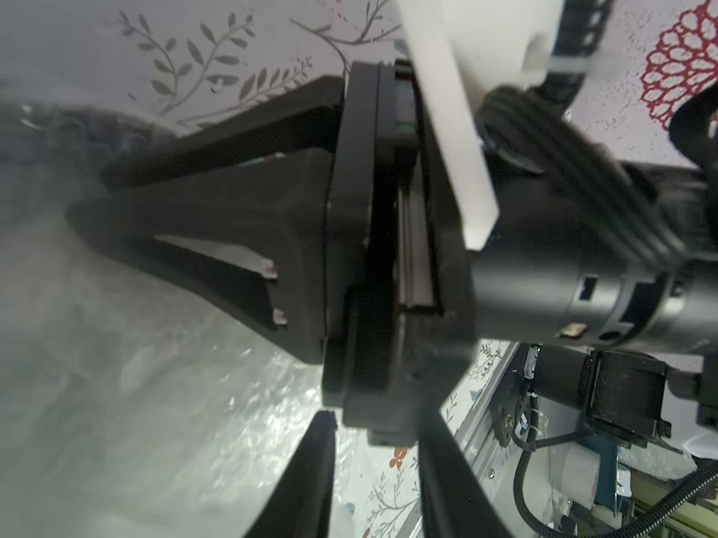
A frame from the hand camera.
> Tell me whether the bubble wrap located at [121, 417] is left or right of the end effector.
Left
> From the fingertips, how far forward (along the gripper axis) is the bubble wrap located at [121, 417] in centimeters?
1.2 cm
